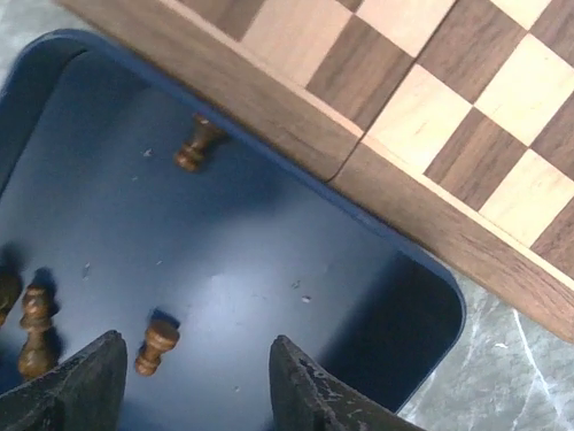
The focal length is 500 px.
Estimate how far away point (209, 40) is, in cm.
18.1
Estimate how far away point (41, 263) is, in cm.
23.4
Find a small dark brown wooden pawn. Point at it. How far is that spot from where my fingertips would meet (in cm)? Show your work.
Where the fingertips would meet: pixel (196, 337), depth ≈ 14.9 cm
Small dark brown wooden pawn: pixel (162, 336), depth ≈ 23.2 cm
Ahead = object depth - fingertip depth = 23.2 - 14.9 = 8.3 cm
Right of the fingertips ≈ -1.9 cm
Down from the fingertips ≈ 0.9 cm
Straight-line distance = √(ahead² + right² + down²) = √(8.3² + (-1.9)² + 0.9²) = 8.6 cm
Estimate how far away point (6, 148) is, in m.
0.190
